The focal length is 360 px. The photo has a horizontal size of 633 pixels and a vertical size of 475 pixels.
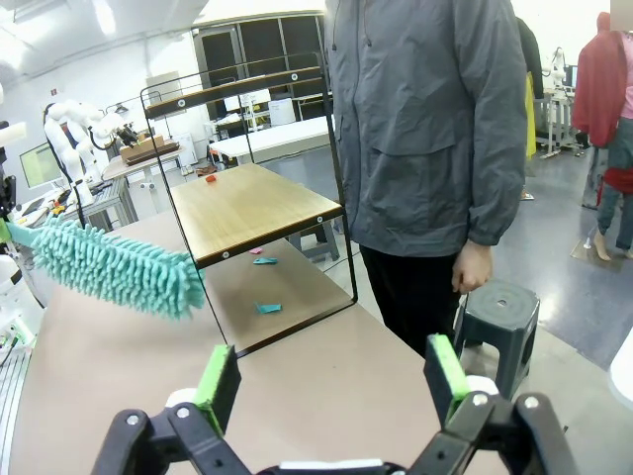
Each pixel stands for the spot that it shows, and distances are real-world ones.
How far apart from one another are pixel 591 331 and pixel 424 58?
1415mm

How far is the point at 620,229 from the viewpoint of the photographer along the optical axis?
1.474 meters

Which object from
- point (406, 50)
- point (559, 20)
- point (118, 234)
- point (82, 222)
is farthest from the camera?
point (559, 20)

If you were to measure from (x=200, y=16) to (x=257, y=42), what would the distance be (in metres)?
1.303

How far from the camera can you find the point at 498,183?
0.475m

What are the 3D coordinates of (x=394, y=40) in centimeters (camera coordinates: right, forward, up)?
(12.3, 49.1, 32.8)

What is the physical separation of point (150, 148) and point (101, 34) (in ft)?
10.828

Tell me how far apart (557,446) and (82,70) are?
20.899 feet

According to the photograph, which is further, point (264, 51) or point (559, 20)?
point (264, 51)

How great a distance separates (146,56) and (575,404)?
259.07 inches

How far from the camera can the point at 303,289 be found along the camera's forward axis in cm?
59.8

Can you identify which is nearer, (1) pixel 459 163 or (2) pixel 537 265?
(1) pixel 459 163

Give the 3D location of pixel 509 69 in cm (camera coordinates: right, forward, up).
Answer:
(27.3, 40.7, 24.9)

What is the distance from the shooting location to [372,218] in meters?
0.672

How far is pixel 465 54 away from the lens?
43.8 centimetres

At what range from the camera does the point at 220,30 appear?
213.68 inches

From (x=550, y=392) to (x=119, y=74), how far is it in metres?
6.423

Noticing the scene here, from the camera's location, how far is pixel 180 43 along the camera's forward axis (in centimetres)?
511.7

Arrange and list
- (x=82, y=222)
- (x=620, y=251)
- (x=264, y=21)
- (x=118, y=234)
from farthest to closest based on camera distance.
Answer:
(x=264, y=21), (x=82, y=222), (x=620, y=251), (x=118, y=234)

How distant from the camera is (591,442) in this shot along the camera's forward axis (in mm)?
775

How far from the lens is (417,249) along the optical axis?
24.65 inches

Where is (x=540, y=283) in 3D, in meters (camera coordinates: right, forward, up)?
(1.130, 1.545, -0.187)

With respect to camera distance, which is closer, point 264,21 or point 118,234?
point 118,234
